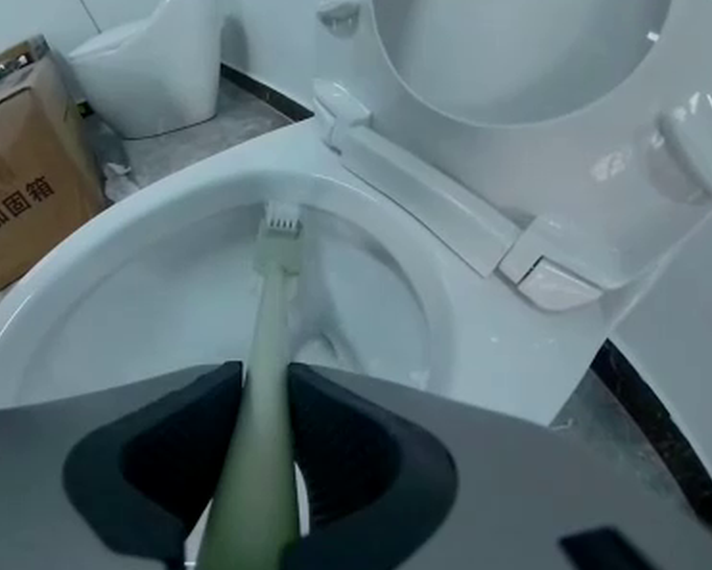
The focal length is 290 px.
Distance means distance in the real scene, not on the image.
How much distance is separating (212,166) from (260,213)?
79 millimetres

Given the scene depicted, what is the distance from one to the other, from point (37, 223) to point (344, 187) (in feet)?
2.726

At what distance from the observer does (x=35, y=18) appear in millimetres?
431

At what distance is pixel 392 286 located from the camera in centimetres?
34.1

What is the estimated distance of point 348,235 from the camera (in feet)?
1.123

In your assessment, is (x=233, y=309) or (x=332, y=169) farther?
(x=233, y=309)

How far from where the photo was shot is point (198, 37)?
68.9 cm

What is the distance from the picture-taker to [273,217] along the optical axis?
7.67 inches

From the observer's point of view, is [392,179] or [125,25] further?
[125,25]

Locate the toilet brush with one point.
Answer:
[261, 359]

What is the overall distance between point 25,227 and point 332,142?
837 mm

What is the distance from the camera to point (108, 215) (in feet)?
0.673

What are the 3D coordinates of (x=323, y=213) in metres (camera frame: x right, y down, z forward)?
(-0.034, -0.077, 0.311)

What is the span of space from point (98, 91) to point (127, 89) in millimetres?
130

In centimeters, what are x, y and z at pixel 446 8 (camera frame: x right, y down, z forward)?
(9.7, -22.8, 18.9)

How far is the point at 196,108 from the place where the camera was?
36.00 inches

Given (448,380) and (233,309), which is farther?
(233,309)

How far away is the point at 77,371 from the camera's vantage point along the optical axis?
0.200 metres
